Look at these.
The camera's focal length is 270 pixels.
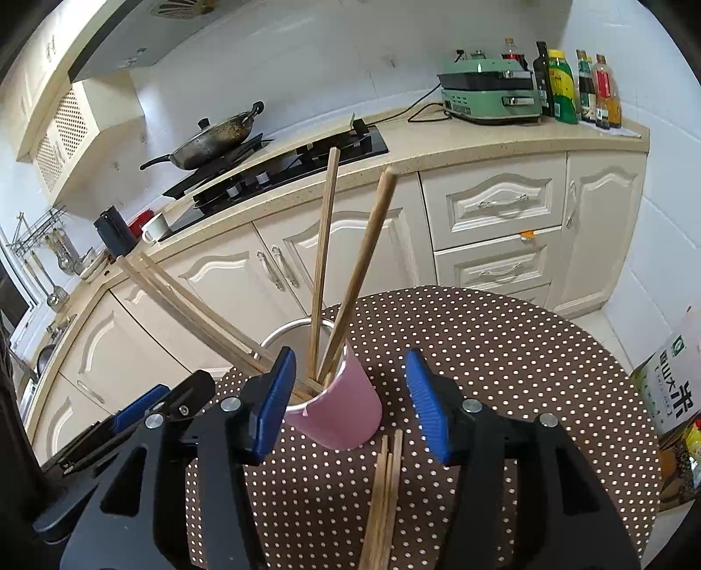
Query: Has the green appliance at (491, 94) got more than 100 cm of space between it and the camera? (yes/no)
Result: No.
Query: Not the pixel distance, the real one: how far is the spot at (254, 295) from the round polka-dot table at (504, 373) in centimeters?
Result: Roughly 70.1 cm.
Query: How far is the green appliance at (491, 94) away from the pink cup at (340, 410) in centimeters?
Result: Roughly 73.2 cm.
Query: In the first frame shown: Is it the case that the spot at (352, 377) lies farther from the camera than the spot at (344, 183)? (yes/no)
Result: No.
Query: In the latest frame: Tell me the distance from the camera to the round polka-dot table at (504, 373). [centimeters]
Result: Roughly 22.3 cm.
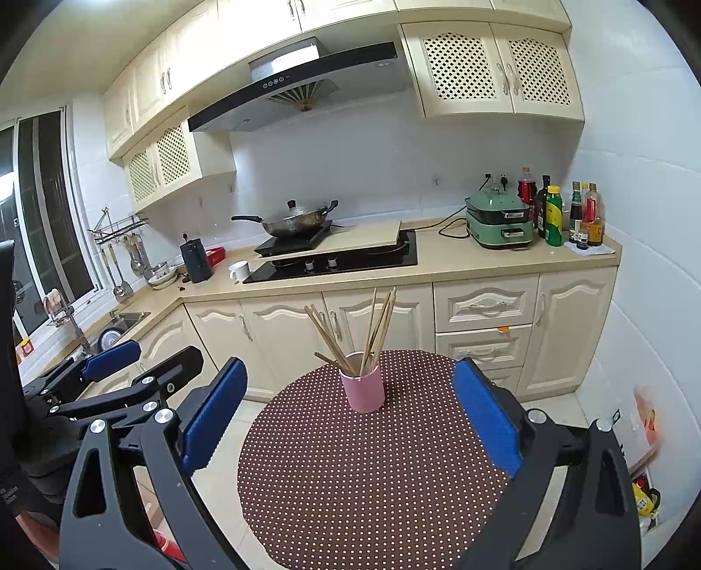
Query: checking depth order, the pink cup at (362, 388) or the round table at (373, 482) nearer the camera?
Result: The round table.
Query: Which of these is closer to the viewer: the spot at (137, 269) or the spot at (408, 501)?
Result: The spot at (408, 501).
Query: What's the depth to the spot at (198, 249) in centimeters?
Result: Roughly 126.6 cm.
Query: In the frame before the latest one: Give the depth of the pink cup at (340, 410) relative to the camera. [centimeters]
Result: Roughly 17.1 cm.
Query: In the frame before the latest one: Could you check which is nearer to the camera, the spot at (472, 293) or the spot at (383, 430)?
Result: The spot at (383, 430).
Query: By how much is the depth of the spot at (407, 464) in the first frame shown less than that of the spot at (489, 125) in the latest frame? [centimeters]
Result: 83.0 cm.
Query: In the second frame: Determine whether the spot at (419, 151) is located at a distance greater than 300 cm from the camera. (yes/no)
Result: No.
